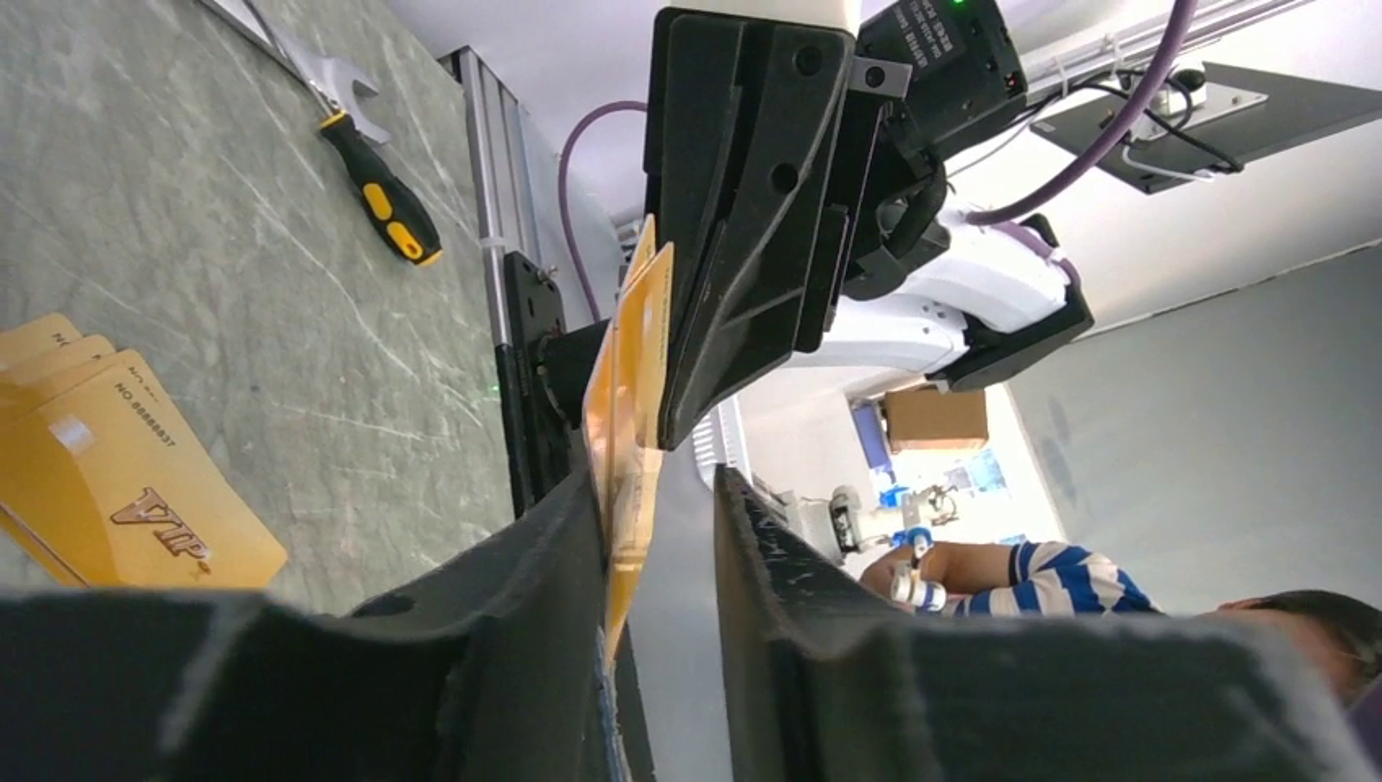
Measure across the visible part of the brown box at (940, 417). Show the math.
Physical size ≈ 34.7 cm
Opposite edges: (886, 420), (987, 416)
Apparent size = sqrt((987 - 886)^2 + (420 - 416)^2) = 101 px
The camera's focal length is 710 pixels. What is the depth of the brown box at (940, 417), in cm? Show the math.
Depth = focal length * physical size / apparent size = 710 * 34.7 / 101 = 243.9 cm
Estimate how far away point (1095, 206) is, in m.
1.618
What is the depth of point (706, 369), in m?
0.194
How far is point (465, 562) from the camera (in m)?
0.090
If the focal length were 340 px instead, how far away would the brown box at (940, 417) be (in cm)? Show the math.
Depth = focal length * physical size / apparent size = 340 * 34.7 / 101 = 116.8 cm
